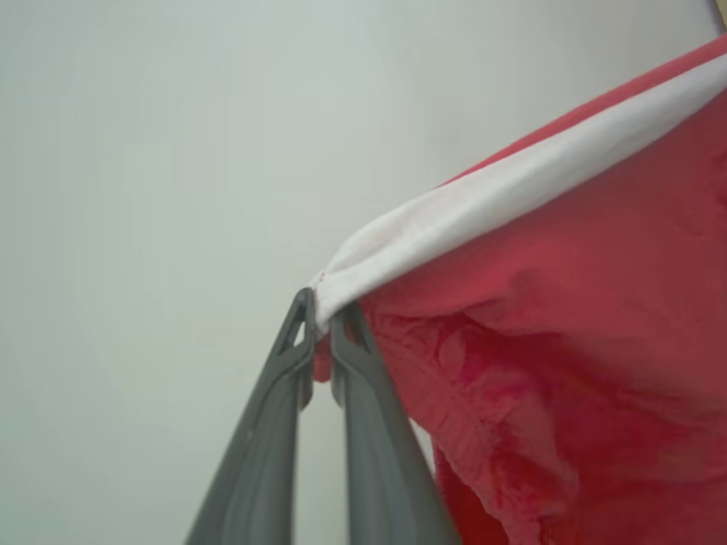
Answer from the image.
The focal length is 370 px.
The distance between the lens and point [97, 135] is 18.2 in.
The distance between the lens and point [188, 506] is 17.5 in.
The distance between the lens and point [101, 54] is 18.8 in.
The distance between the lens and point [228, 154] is 20.6 in.
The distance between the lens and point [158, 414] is 17.6 in.
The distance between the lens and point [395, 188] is 24.2 in.
